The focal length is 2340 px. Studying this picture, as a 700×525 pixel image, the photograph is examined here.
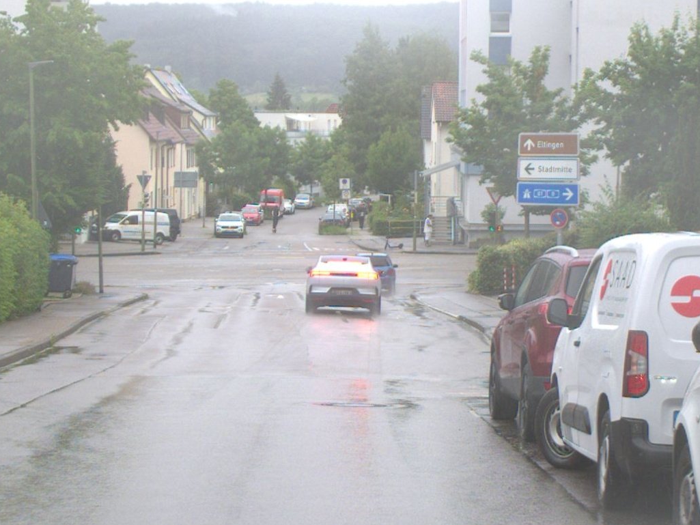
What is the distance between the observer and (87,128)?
7543 centimetres

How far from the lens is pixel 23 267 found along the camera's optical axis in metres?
47.2

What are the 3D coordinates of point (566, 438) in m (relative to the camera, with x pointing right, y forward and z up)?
(1.64, 17.80, -1.33)

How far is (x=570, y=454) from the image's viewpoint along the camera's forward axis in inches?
700

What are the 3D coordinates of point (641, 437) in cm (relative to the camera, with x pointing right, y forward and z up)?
(180, 1442, -107)

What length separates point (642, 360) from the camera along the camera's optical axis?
14535 mm

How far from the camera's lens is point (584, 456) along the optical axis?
17737mm

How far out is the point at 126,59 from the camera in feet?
250

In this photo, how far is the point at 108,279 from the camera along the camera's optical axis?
78.8 meters

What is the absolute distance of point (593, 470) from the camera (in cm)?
1444

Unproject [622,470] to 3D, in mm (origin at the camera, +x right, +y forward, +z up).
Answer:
(1760, 15123, -1338)

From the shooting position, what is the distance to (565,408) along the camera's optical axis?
17773mm
